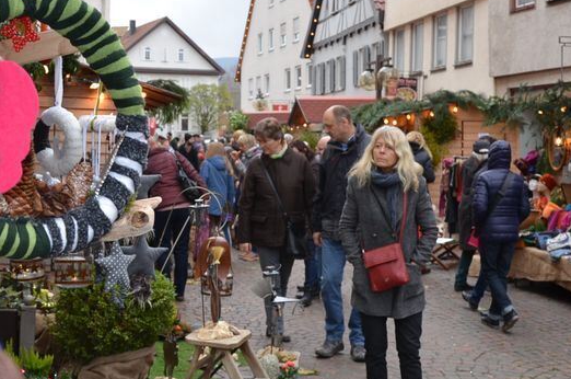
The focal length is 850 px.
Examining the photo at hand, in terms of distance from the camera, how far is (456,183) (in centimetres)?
1202

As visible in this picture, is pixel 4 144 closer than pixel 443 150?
Yes

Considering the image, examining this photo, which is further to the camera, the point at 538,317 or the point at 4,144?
the point at 538,317

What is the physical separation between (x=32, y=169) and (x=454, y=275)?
9097mm

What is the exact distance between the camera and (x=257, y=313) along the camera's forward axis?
29.3ft

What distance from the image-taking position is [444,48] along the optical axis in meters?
20.0

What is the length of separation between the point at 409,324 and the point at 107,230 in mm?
2543

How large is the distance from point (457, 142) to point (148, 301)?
11.6m

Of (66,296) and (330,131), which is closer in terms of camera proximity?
(66,296)

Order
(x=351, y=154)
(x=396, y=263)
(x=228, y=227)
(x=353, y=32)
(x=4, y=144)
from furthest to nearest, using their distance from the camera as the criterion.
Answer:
(x=353, y=32)
(x=228, y=227)
(x=351, y=154)
(x=396, y=263)
(x=4, y=144)

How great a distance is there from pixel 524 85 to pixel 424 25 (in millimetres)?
8087

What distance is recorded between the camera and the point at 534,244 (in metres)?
10.6

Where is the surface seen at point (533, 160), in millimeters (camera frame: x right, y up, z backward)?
(3915, 459, -13467)

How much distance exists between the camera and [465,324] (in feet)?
27.7

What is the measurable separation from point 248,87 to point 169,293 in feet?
127

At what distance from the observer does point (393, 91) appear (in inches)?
744

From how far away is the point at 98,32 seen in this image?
282 cm

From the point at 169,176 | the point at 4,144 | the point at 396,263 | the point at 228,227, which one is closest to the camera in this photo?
the point at 4,144

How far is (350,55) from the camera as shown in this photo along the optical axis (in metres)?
27.9

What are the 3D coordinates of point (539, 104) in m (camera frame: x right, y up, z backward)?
(3.43, 1.15, -11.51)

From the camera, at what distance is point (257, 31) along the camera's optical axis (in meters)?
41.2

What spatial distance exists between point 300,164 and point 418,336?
2.86 metres

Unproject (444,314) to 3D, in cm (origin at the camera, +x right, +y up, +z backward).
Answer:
(167, -132, -893)
